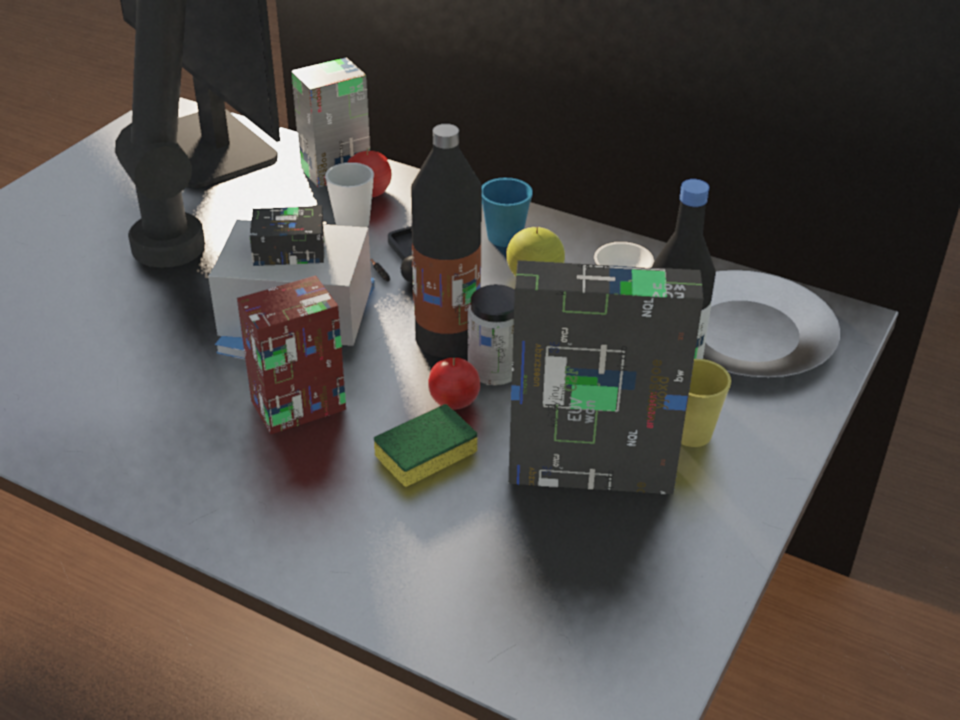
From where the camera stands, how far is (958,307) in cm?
325.8

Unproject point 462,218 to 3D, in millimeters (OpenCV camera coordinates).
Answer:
(-21, -171, 1494)

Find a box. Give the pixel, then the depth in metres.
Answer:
(330, 116), 1.890 metres

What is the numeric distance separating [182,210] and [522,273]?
2.253 ft

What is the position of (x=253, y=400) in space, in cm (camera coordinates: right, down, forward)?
(-28.2, 5.0, 153.7)

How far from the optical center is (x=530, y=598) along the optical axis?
130.9 centimetres

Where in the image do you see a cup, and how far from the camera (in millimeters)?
(350, 193), 1802 millimeters

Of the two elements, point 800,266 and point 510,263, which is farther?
point 800,266

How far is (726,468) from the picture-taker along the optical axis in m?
1.47

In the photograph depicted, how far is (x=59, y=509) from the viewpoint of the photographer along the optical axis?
142.0 cm

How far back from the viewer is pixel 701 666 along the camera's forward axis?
1243mm

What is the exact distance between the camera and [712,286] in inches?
57.12

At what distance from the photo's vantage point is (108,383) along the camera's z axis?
157.7 cm

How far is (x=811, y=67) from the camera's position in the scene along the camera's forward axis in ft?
6.43

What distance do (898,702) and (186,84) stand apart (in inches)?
120.36

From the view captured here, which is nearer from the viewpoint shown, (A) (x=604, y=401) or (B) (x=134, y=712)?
(A) (x=604, y=401)

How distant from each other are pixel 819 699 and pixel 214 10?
1.61 meters

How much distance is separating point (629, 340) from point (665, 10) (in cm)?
93.3
